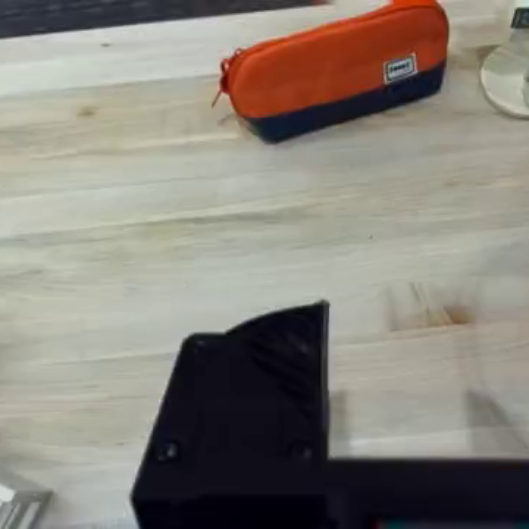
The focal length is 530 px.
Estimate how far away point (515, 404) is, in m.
0.46
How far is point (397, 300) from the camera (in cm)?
50.3
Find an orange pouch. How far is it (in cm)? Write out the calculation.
Pixel: (335, 66)
Endpoints: (231, 104), (448, 36)
Span in the image = √((448 - 231)² + (104 - 36)²) = 227 px
True span ≈ 23.1 cm
Depth = focal length · true span / span in the image = 530 · 23.1 / 227 = 53.9 cm
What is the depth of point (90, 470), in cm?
46.2
